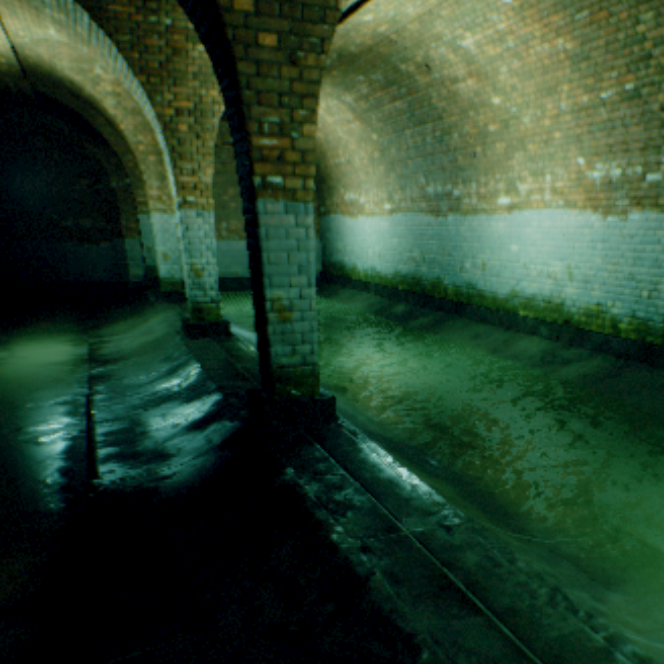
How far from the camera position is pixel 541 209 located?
9.91m

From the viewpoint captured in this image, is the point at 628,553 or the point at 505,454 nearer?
the point at 628,553

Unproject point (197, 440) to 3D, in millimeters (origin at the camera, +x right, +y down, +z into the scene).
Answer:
(-1161, 1014, 5997)

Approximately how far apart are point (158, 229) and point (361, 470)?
1136 centimetres

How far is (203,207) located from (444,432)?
5.41 metres

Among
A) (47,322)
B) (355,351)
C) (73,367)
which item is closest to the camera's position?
(73,367)

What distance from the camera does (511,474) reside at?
203 inches

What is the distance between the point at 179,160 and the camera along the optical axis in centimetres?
991

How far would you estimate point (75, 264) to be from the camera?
19.4 m

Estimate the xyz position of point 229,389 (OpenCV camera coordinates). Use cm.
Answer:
(-101, 66, 702)

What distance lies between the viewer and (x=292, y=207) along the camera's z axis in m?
5.40

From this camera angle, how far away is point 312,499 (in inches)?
159

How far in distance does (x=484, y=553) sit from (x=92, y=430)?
4.95 m

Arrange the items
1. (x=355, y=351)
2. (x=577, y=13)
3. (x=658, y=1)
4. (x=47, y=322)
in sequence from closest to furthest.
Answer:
(x=658, y=1)
(x=577, y=13)
(x=355, y=351)
(x=47, y=322)

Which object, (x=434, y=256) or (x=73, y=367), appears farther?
(x=434, y=256)

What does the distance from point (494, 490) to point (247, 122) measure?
3.27 meters

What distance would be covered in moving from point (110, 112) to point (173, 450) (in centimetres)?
965

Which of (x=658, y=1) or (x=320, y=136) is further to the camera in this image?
(x=320, y=136)

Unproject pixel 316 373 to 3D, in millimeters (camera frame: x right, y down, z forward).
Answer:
(-97, 392, 5655)

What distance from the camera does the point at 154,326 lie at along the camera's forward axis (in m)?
12.4

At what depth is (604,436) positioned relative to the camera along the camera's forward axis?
21.1ft

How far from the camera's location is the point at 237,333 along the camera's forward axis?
1138cm

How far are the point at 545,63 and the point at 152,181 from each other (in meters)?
8.61
